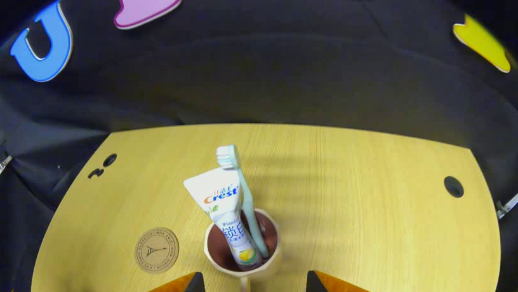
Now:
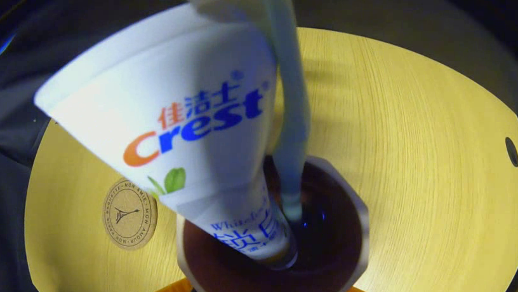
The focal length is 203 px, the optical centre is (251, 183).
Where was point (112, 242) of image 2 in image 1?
[140, 268]
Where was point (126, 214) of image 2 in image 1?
[155, 250]
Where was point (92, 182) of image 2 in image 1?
[126, 229]
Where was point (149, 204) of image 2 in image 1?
[174, 245]
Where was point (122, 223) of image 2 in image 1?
[151, 256]
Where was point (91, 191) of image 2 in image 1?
[125, 233]
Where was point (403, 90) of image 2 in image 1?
[347, 163]
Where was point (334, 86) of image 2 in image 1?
[296, 169]
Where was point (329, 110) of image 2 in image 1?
[291, 186]
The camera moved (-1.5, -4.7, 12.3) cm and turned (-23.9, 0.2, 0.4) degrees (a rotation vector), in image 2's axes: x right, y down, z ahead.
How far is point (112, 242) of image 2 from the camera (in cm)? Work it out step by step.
Same point in image 1: (140, 268)
Lens distortion: too large to triangulate
Depth ≈ 21.4 cm
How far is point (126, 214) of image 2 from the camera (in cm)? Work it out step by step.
Same point in image 1: (155, 250)
Lens distortion: too large to triangulate
Depth ≈ 21.5 cm
